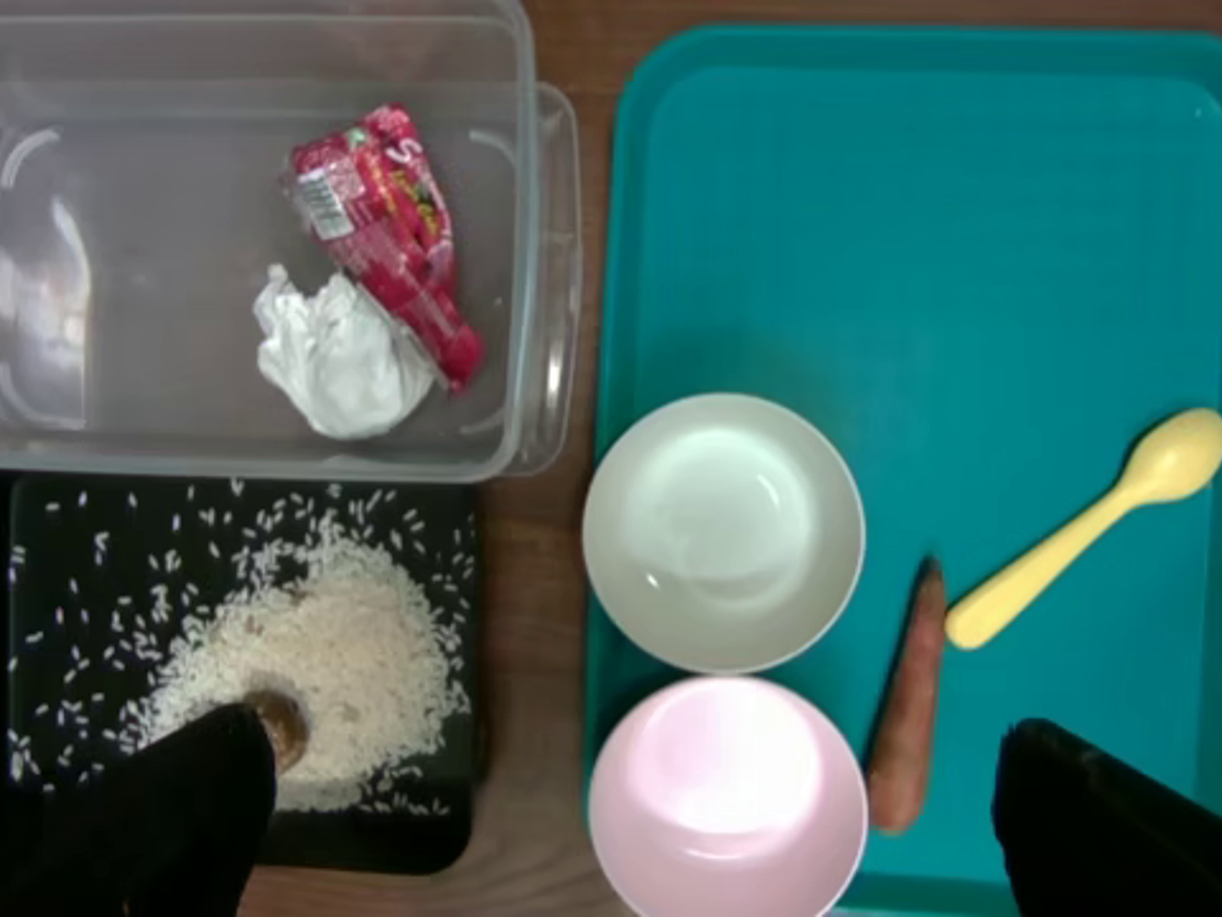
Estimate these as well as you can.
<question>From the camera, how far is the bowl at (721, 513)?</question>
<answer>15.2 inches</answer>
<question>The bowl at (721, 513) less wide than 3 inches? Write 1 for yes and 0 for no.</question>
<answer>0</answer>
